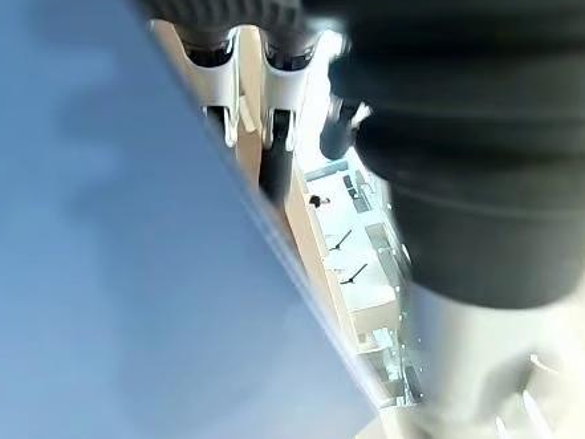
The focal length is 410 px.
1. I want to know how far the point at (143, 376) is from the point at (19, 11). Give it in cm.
About 6.0 cm.
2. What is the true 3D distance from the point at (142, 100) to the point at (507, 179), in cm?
About 5.2 cm.
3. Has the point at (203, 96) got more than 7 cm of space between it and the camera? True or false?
True.
